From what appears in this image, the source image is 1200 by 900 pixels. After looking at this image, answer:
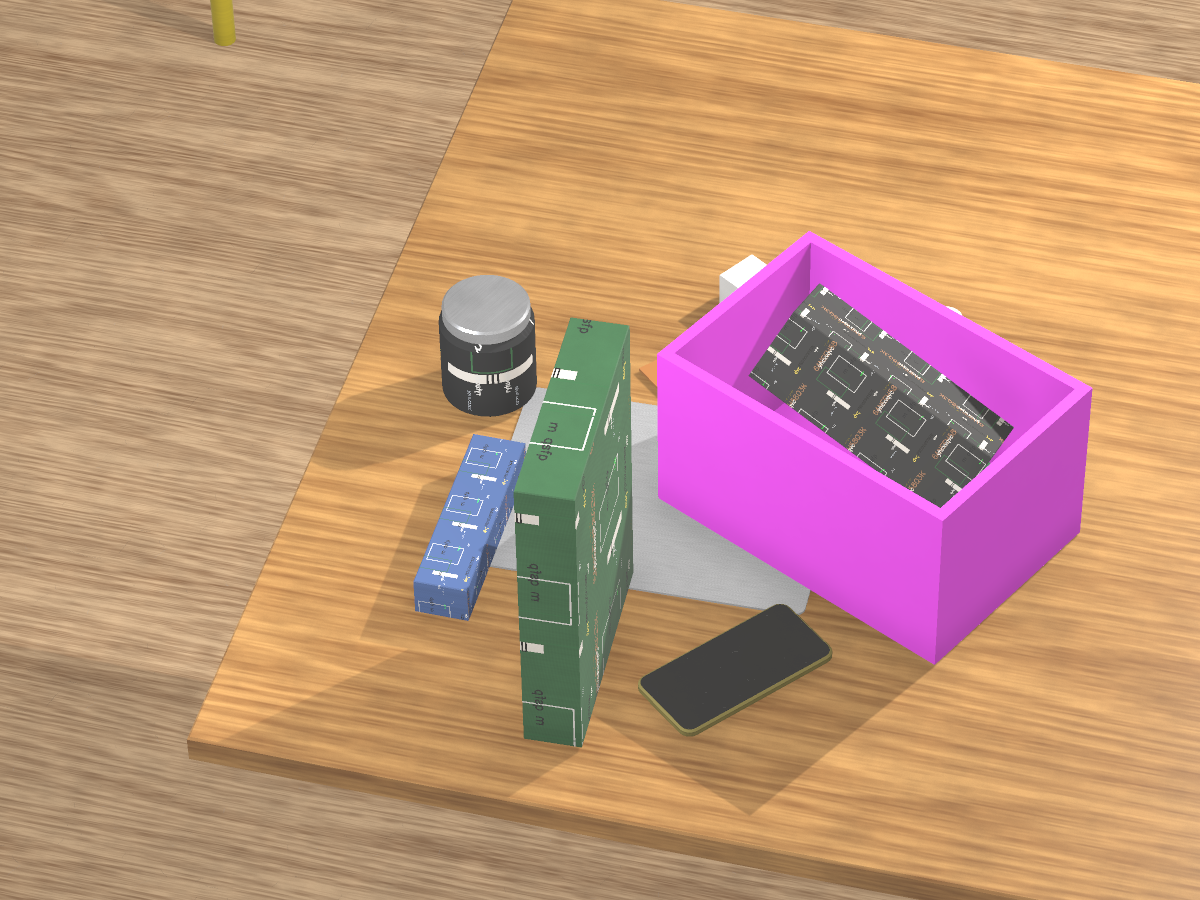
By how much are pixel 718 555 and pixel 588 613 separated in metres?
0.244

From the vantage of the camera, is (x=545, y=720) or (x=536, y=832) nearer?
(x=545, y=720)

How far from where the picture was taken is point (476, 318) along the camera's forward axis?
150.26 inches

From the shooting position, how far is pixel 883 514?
11.781 ft

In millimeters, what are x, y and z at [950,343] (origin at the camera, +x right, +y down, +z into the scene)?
(294, -89, 3725)

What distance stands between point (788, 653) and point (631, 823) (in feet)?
0.710

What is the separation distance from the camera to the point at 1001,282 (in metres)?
3.993

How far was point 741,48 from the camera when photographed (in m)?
4.232

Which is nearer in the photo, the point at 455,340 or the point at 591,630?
the point at 591,630

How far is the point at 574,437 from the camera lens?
3.448 m

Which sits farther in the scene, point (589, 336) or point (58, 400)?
point (58, 400)

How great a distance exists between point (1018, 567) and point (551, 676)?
16.73 inches

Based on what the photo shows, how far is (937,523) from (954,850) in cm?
26.1

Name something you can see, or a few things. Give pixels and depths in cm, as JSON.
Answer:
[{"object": "phone", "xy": [734, 670], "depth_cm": 364.9}]

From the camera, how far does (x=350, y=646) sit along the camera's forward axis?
3.689 metres

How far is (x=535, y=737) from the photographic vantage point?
360.5cm

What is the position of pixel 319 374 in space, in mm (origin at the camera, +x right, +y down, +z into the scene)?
(-328, -88, 5183)

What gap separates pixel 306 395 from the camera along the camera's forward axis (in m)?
5.158
